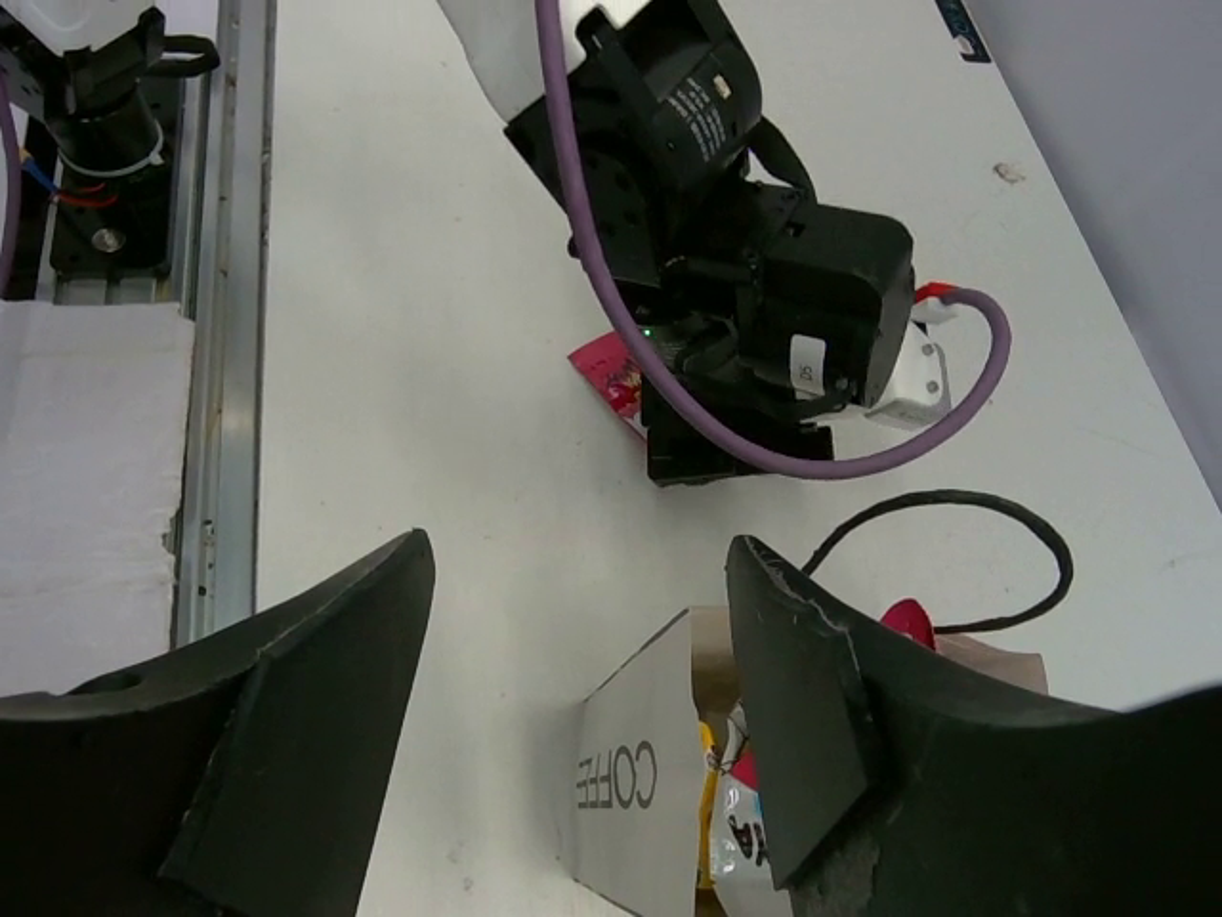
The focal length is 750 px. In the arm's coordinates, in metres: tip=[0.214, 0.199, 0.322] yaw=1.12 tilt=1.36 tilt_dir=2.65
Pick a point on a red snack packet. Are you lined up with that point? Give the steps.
Red snack packet: at (604, 362)
Going straight down, the gripper lands at: (489, 741)
Error right in the picture ≈ 0.059 m
Error up in the picture ≈ 0.255 m
Picture right, in the arm's axes = (cos(yaw), sin(yaw)) = (cos(1.12), sin(1.12)) = (0.436, 0.900)
Picture up, in the arm's axes = (-sin(yaw), cos(yaw)) = (-0.900, 0.436)
Move = error right × picture right + error up × picture up = 0.059 × (0.436, 0.900) + 0.255 × (-0.900, 0.436) = (-0.204, 0.164) m
Target = tip + move = (0.214, 0.199) + (-0.204, 0.164) = (0.010, 0.363) m
Length of the move = √((-0.204)² + 0.164²) = 0.262 m
Lined up (within 0.02 m)? 0.262 ≥ 0.02, so no
